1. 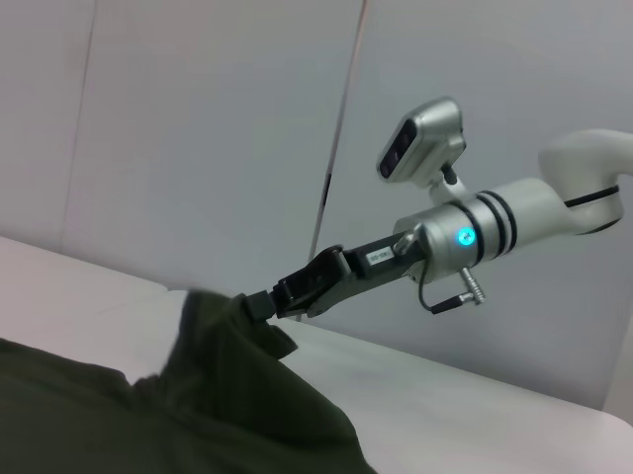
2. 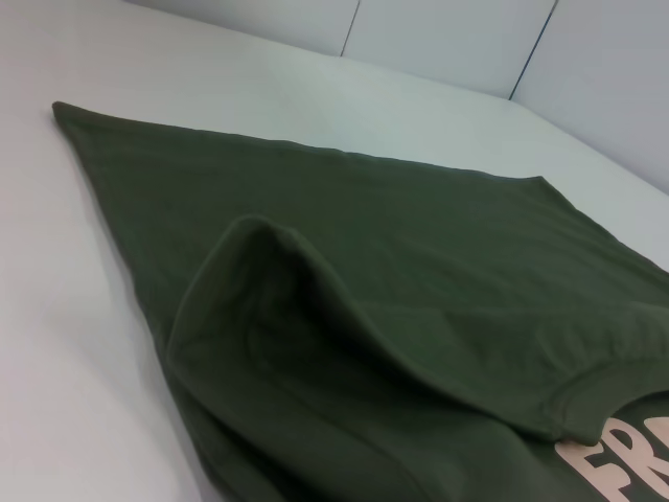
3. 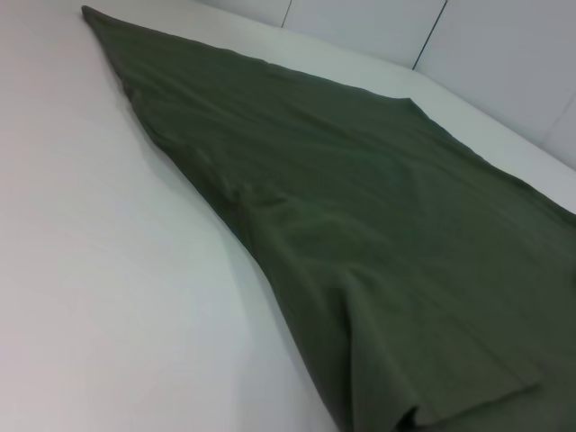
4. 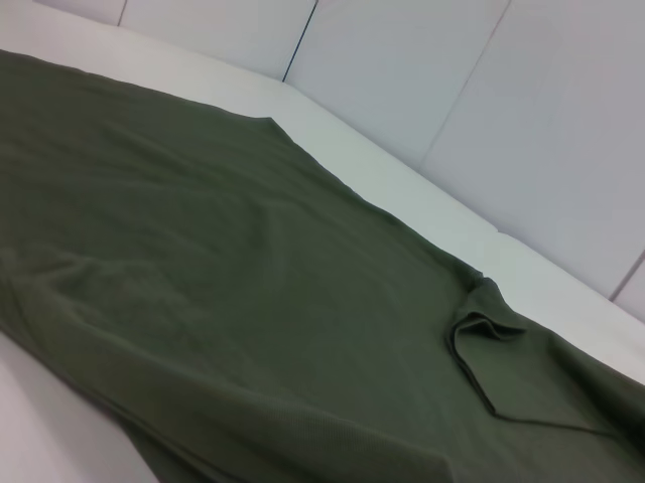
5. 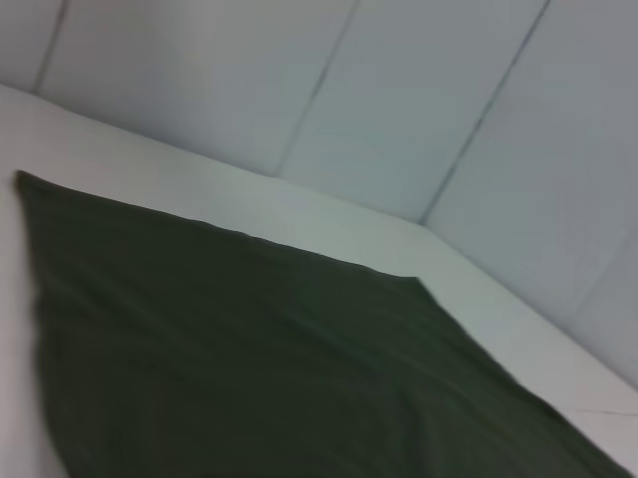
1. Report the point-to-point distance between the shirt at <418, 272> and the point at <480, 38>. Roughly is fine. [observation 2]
80 centimetres
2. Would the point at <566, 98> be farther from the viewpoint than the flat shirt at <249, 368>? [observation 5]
yes
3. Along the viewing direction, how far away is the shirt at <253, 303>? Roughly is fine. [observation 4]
40 centimetres
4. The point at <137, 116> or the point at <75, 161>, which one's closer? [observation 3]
the point at <75, 161>
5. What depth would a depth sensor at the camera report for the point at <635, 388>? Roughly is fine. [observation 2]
38 centimetres
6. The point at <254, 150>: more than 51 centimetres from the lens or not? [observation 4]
yes
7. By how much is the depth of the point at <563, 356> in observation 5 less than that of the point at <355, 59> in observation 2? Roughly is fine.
14 centimetres
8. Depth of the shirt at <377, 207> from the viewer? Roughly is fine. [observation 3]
47 centimetres
